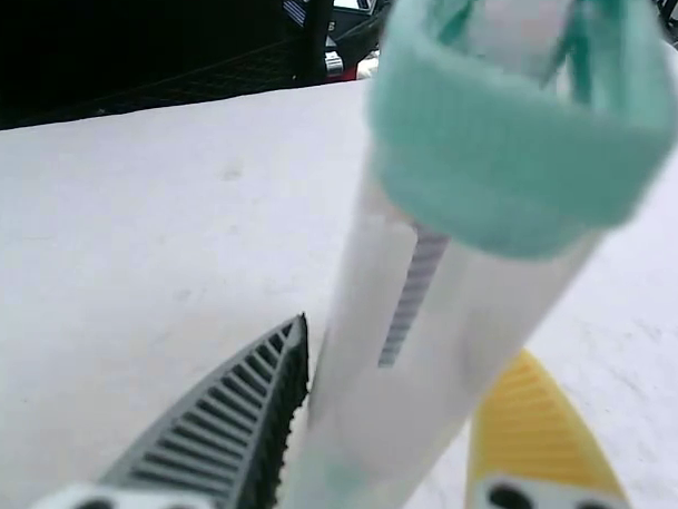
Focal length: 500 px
1. Is the distance from the camera to point 612,384 greater than the distance to point 49,473?
yes
2. camera to point 283,299 distance pls
(Unit: millimeters) Digits only.
290
3. Need to know the nearer one: point 167,302 or point 80,9.
point 167,302
4. Guess how far point 631,279 is from the lens. (Unit: millimeters) Digits only.
319
5. Would you say point 58,273 lies more than 700 mm from where the camera is?
no
